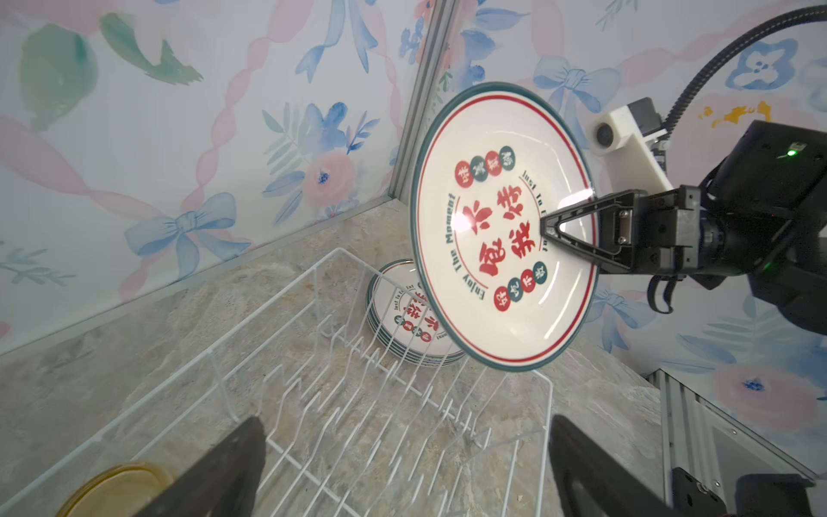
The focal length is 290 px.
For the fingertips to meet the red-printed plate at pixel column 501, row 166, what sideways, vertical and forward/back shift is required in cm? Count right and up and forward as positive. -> 8, 5, 18
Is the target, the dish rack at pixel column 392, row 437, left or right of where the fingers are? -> left
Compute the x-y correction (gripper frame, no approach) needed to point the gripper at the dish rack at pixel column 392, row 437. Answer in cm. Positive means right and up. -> -2, -26
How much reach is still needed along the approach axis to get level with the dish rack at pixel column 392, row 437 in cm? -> 18
